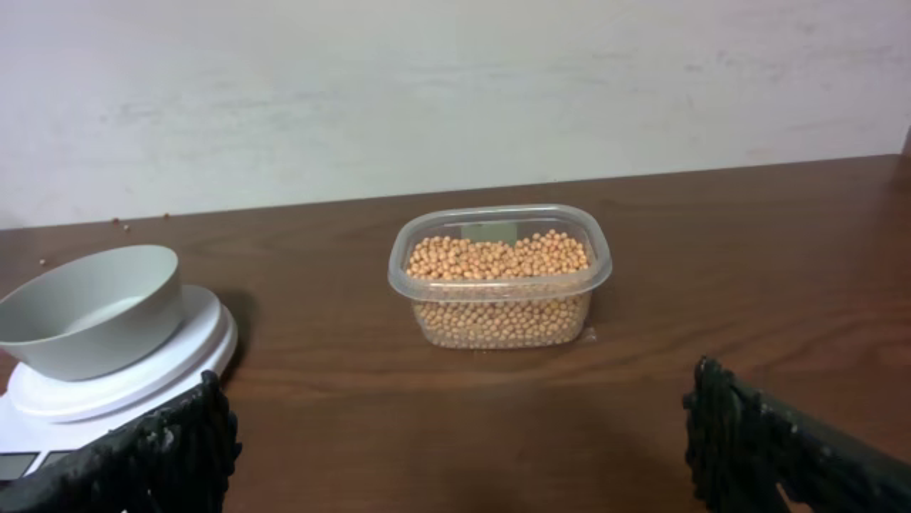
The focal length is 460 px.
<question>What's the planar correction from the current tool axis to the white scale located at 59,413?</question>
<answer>left 251 mm; down 143 mm</answer>
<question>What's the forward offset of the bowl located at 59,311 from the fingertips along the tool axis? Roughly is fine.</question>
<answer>229 mm</answer>
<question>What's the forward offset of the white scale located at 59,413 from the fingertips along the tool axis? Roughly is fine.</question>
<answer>149 mm</answer>
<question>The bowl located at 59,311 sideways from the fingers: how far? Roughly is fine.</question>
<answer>left 305 mm</answer>
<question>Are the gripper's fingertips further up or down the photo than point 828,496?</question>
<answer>up</answer>
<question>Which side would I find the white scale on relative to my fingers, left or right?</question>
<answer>left</answer>
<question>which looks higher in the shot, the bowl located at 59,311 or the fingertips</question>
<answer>the bowl located at 59,311</answer>
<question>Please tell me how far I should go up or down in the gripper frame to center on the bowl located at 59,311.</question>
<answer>down 116 mm</answer>
